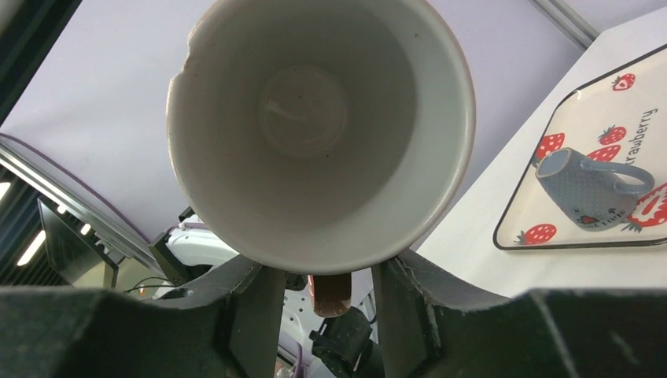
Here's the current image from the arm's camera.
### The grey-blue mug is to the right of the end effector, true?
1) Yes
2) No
1

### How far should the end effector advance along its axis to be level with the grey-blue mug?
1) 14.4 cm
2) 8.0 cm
1

